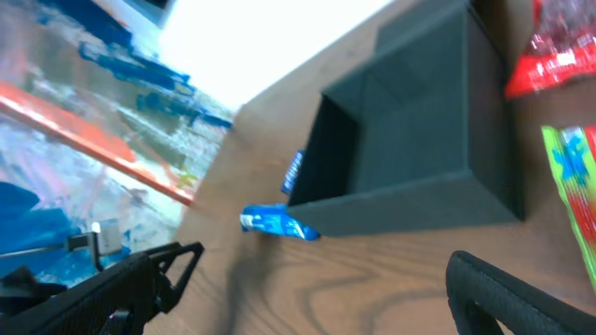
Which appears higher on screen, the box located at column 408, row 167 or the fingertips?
The box located at column 408, row 167
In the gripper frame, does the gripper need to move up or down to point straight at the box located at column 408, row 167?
Down
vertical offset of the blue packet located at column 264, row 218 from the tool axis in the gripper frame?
Down by 184 mm
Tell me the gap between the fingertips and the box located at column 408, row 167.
266 mm
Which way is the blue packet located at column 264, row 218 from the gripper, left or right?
Left
